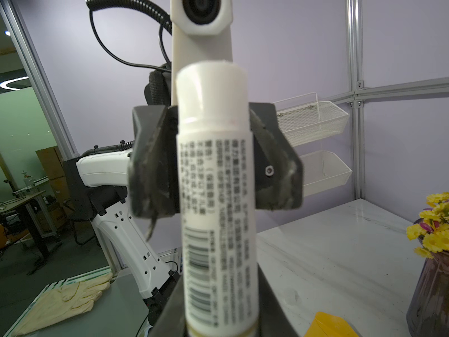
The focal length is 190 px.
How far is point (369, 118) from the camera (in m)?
0.703
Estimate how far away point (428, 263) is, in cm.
30.5
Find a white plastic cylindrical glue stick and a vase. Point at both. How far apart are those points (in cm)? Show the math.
White plastic cylindrical glue stick: at (215, 137), depth ≈ 5.4 cm
Vase: at (441, 301), depth ≈ 29.6 cm
Offset in the image plane ≈ 40.4 cm
Depth offset = 29.6 − 5.4 = 24.2 cm
Total distance = √(offset in the image plane² + depth offset²) = √(40.4² + 24.2²) = 47.1 cm
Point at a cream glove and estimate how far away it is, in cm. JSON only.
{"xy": [69, 301], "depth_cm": 62.0}
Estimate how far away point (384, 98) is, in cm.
63.0
